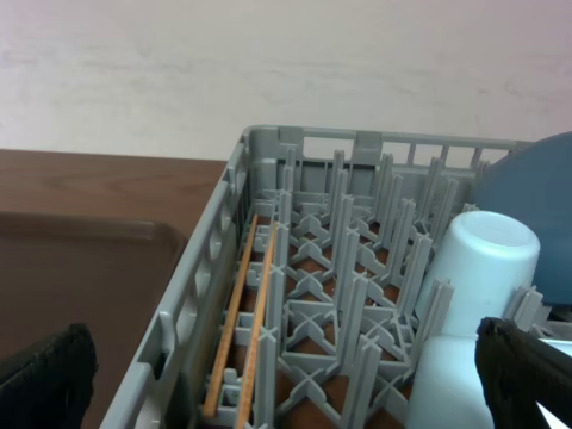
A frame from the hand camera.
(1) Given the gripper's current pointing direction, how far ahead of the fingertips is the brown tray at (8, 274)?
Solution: 0.234 metres
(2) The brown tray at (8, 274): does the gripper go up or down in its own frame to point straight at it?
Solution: down
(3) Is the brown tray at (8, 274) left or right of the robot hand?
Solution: left
